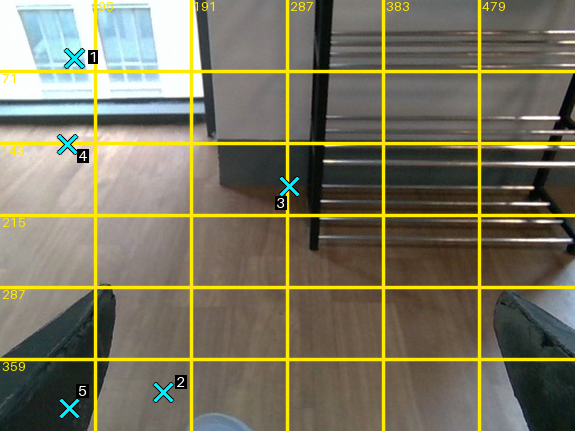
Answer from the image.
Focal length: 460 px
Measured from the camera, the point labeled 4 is 125 cm away.
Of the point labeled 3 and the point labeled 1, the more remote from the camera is the point labeled 1.
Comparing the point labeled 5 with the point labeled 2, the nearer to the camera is the point labeled 5.
